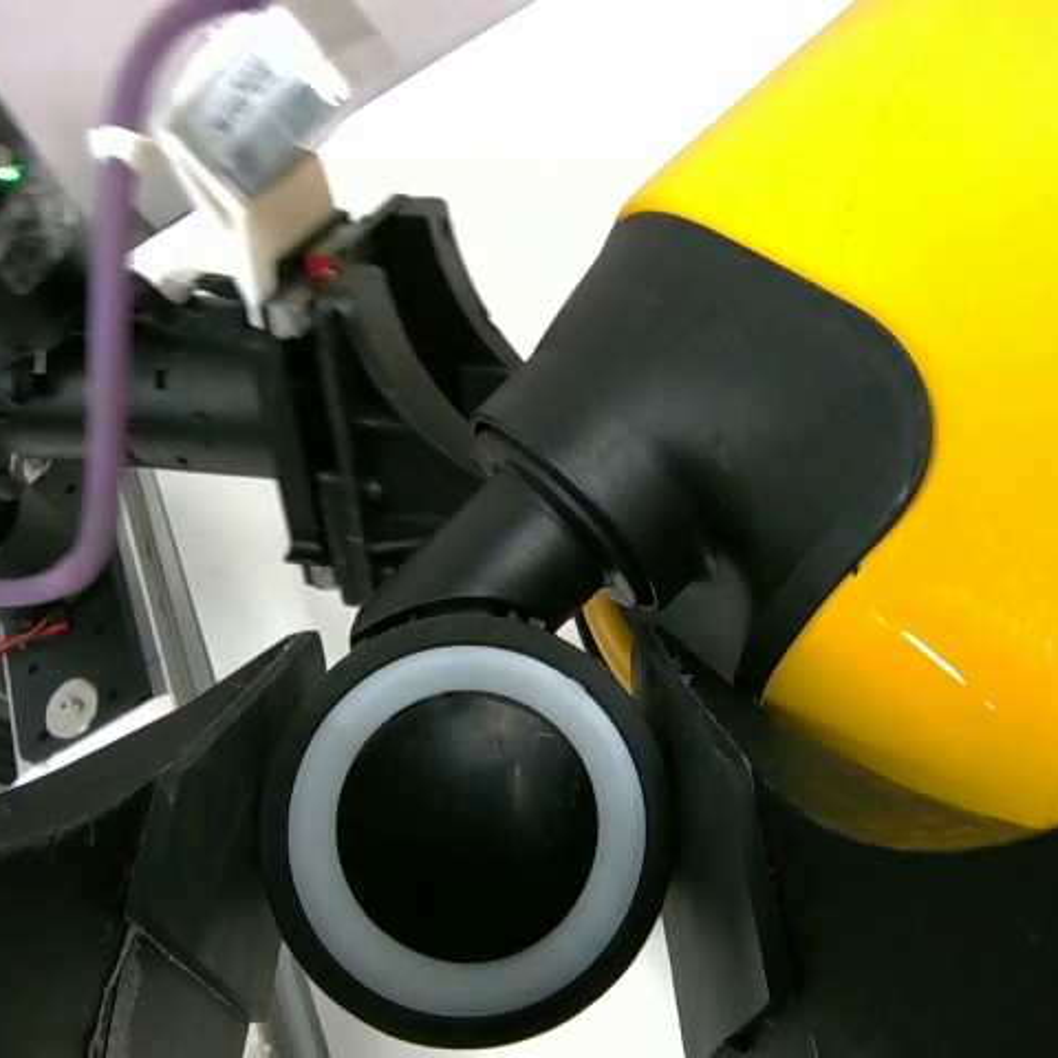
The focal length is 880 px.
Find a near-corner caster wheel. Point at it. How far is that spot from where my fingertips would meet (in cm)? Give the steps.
Where the fingertips would meet: pixel (478, 648), depth ≈ 14.9 cm
Near-corner caster wheel: pixel (461, 825), depth ≈ 10.3 cm
Forward = object depth - fingertip depth = 10.3 - 14.9 = -4.6 cm
Right of the fingertips ≈ 0.0 cm
Down from the fingertips ≈ 1.5 cm
Straight-line distance = √(forward² + right² + down²) = √((-4.6)² + 0.0² + 1.5²) = 4.8 cm
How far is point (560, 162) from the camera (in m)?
0.501
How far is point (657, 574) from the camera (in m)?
0.121
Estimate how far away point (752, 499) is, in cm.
11.2
